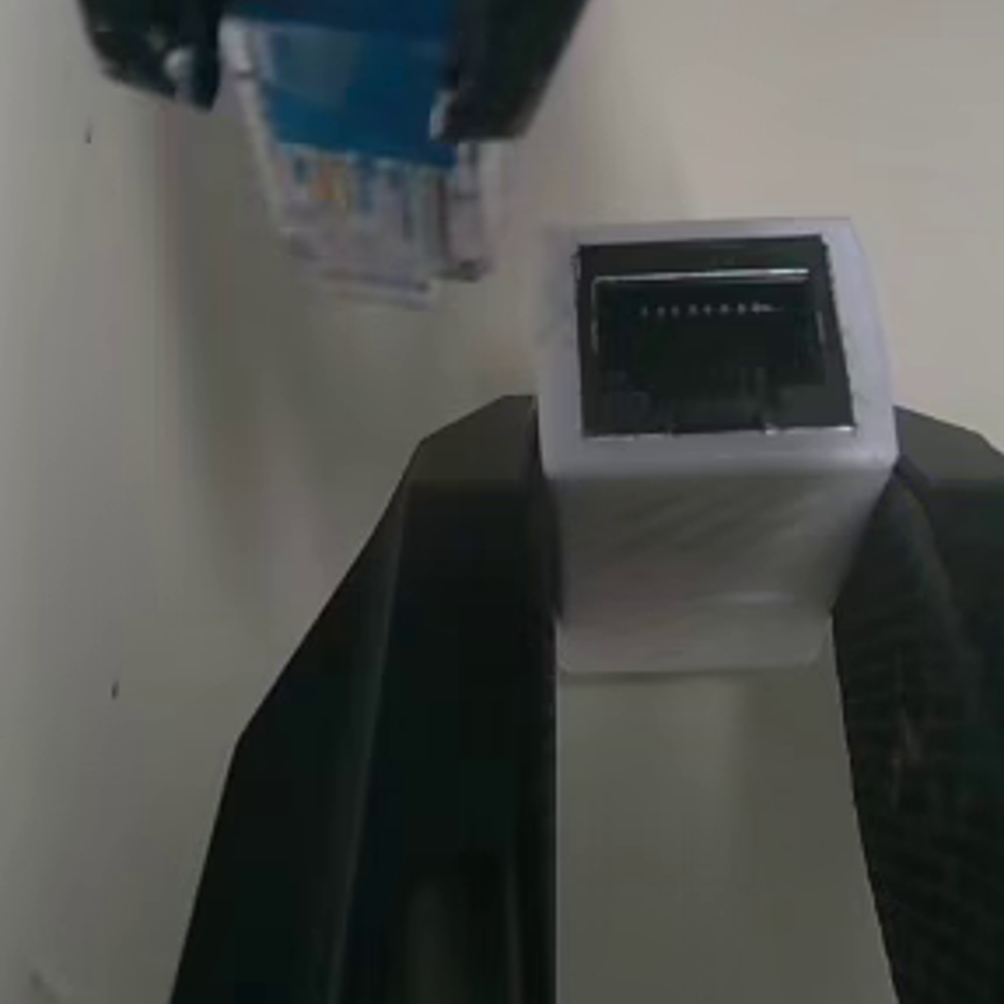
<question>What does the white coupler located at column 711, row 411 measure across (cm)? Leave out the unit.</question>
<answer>2.0</answer>
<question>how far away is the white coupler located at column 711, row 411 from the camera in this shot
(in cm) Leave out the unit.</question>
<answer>8.0</answer>
